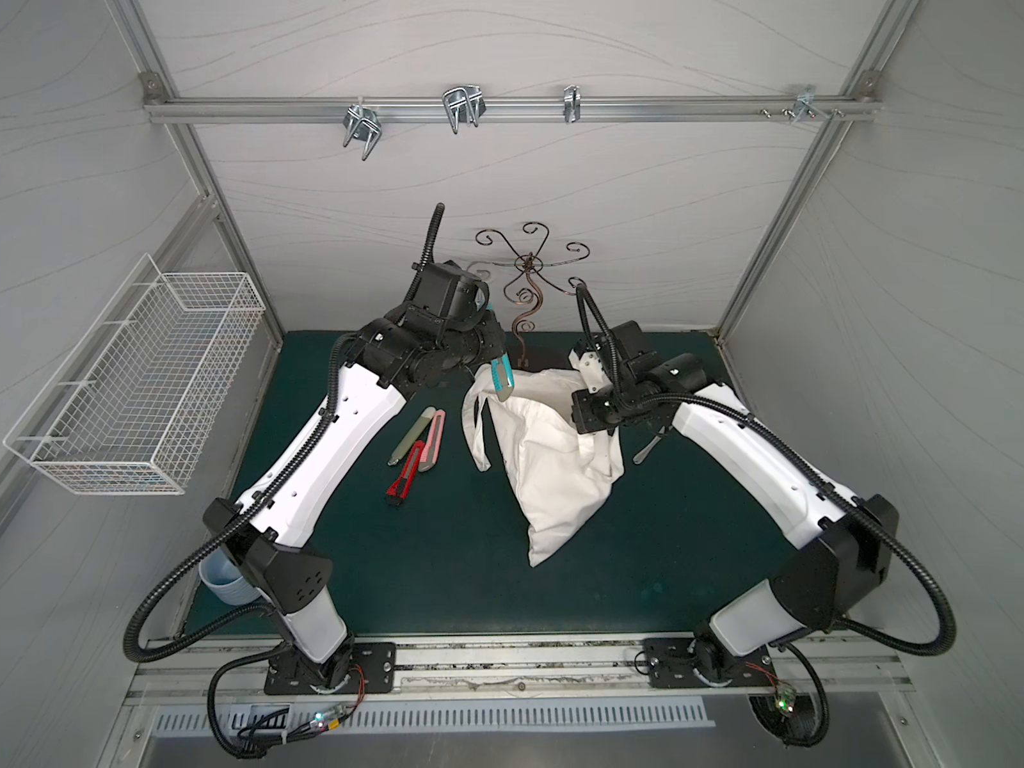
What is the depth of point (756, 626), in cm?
57.9
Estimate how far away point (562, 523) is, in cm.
81.3
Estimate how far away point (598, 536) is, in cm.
89.0
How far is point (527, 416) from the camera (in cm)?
76.3
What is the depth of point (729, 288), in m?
1.17
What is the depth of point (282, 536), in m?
0.42
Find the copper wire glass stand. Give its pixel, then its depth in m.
(527, 283), 0.955 m
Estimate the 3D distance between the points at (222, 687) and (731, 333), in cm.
131.8
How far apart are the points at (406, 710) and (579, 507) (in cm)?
41.6
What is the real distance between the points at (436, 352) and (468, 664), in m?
0.56
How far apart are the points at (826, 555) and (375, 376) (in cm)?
44.9
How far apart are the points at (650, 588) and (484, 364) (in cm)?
53.0
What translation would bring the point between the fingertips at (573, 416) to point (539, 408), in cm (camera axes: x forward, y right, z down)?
-5.7, -6.6, -1.8
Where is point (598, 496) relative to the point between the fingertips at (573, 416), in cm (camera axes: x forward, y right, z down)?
2.2, 4.9, 14.4
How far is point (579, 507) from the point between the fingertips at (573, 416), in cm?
15.8
